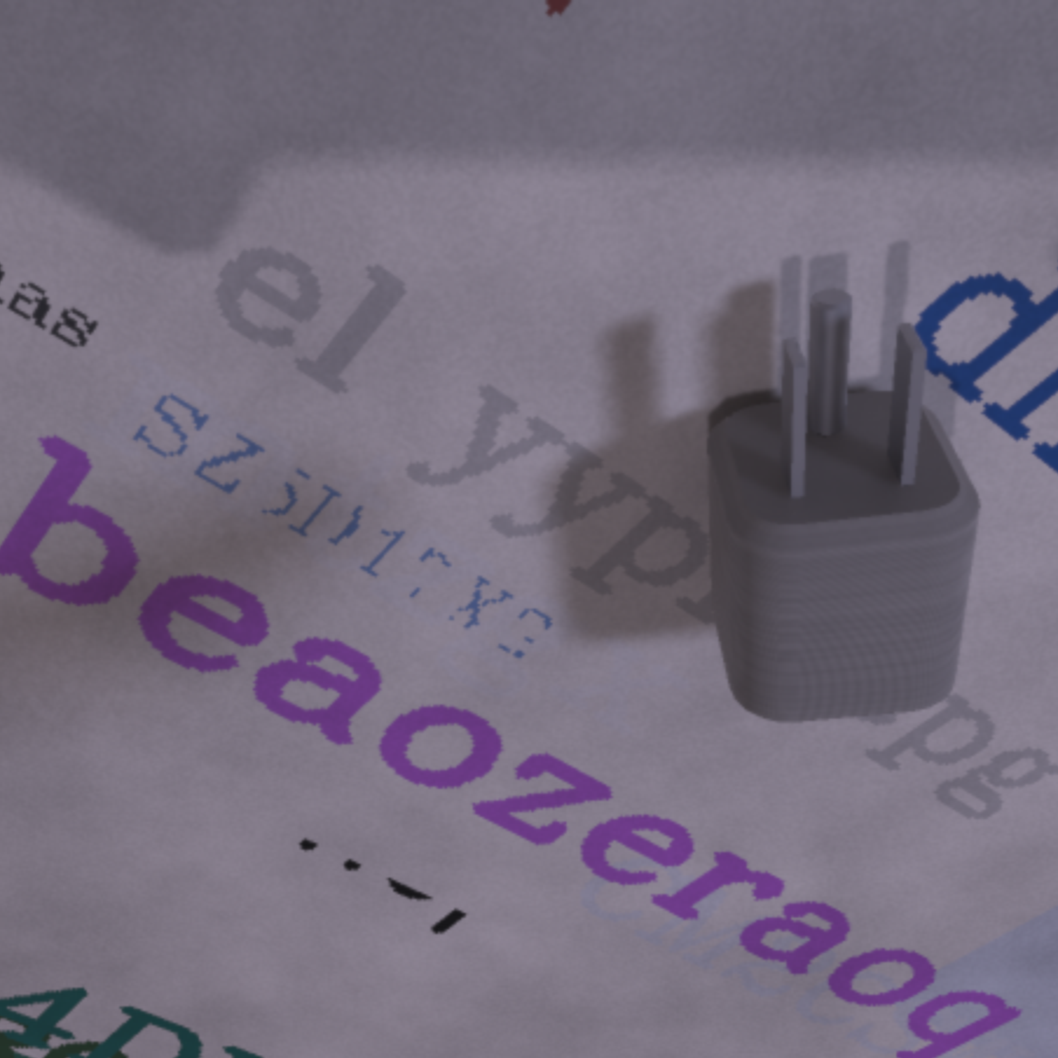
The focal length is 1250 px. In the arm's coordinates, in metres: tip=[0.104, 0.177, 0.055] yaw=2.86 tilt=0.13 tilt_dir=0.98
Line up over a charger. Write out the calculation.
Charger: pixel (839, 537)
Where the gripper would land: (522, 266)
Offset right in the image: about 0.037 m
Offset up in the image: about -0.019 m
Image right, in the arm's axes = (cos(yaw), sin(yaw)) = (cos(2.86), sin(2.86)) = (-0.961, 0.278)
Image up, in the arm's axes = (-sin(yaw), cos(yaw)) = (-0.278, -0.961)
Move = offset right * image right + offset up * image up = 0.037 * (-0.961, 0.278) + (-0.019) * (-0.278, -0.961) = (-0.030, 0.029) m
Target = tip + move = (0.104, 0.177) + (-0.030, 0.029) = (0.074, 0.206) m
Length of the move = sqrt((-0.030)^2 + 0.029^2) = 0.042 m
Lined up before the move (within 0.02 m)? 0.042 >= 0.02, so no
